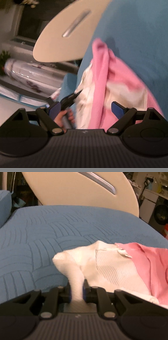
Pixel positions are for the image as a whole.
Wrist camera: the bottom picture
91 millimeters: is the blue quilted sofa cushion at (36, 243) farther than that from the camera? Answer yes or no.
yes

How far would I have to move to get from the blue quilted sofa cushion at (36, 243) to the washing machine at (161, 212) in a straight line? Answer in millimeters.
2420 millimeters

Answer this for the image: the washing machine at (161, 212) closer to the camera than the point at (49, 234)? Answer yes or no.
no

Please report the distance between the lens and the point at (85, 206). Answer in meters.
0.519 meters

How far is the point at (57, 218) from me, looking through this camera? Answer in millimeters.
338 millimeters

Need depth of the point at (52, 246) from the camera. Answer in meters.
0.218 meters

